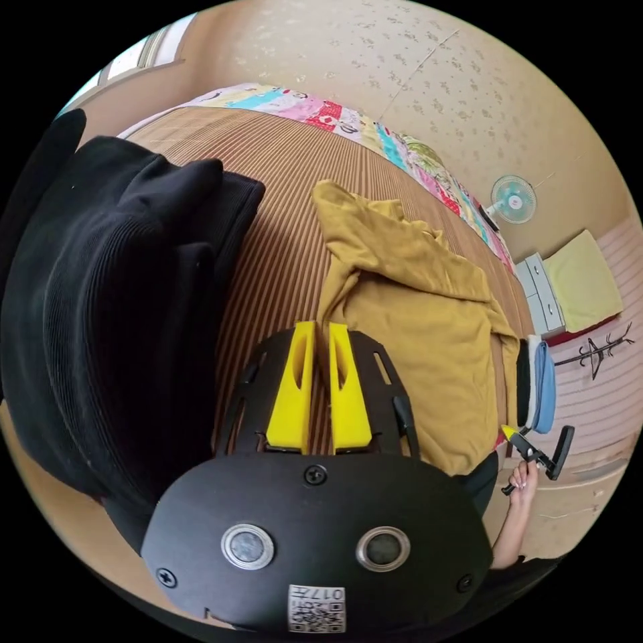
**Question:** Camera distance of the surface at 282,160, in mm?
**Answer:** 265 millimeters

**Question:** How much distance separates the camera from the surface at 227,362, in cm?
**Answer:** 15.3 centimeters

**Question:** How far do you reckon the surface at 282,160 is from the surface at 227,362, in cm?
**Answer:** 35.9 centimeters

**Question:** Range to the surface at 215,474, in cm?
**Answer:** 4.2 centimeters

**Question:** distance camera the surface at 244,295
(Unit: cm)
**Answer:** 17.5 centimeters

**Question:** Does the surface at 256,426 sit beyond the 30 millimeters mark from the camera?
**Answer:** yes

